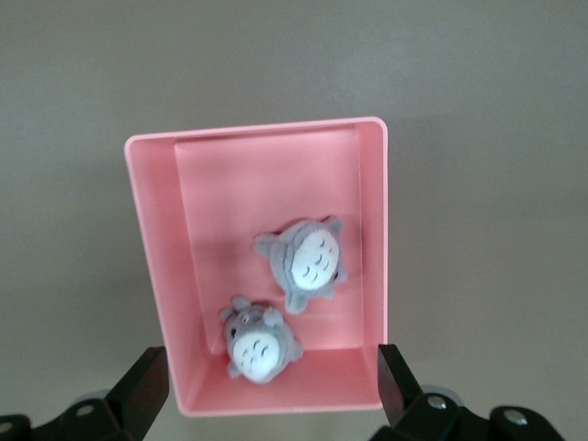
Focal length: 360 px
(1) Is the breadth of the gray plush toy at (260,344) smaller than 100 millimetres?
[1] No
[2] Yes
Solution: [2]
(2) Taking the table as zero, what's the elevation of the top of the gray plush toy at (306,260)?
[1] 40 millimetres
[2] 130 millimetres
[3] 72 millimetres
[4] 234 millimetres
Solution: [3]
